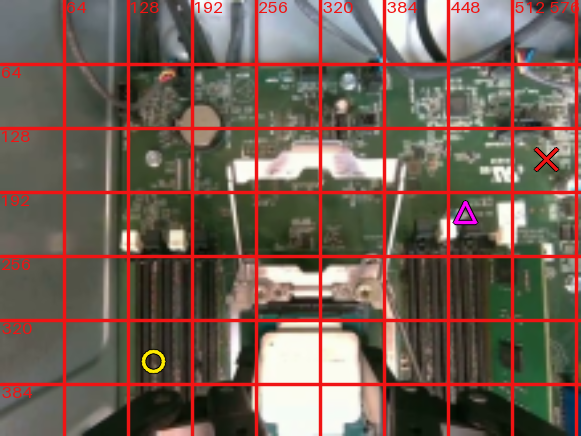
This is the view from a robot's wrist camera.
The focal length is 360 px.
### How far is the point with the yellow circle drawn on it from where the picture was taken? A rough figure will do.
16 centimetres

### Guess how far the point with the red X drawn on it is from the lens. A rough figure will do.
17 centimetres

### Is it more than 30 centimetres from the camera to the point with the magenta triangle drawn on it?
No

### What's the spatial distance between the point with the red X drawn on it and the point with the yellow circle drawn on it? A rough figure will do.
21 centimetres

